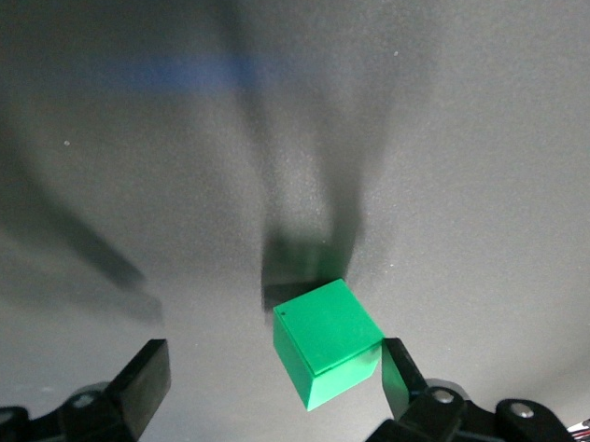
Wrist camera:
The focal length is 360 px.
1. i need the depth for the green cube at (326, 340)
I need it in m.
The camera is 0.143 meters from the green cube at (326, 340).
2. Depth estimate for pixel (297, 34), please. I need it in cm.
8.5 centimeters from the camera.
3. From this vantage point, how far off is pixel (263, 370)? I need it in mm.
Maybe 227 millimeters.
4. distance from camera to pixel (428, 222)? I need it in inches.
Looks like 5.6 inches.
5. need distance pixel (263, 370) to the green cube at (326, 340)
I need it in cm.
Estimated: 10.1 centimeters.
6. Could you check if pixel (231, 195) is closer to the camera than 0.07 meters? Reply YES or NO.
NO.
